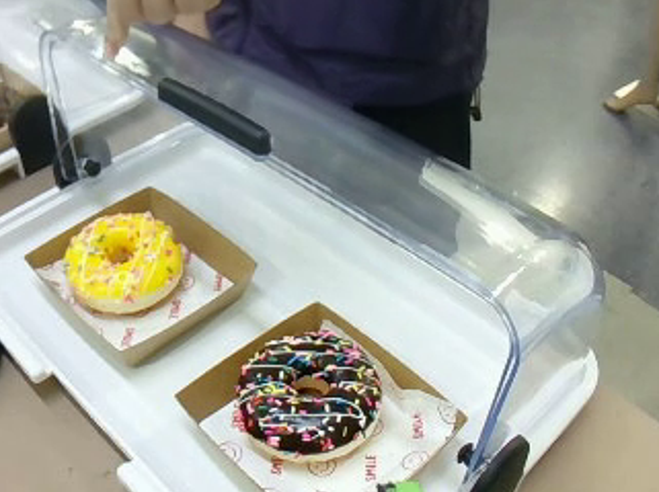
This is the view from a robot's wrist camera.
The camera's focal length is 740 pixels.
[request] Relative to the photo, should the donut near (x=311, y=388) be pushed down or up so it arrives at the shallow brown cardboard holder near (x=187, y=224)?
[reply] Up
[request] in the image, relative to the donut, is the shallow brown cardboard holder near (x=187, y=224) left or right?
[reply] Left
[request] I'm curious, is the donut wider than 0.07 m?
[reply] Yes
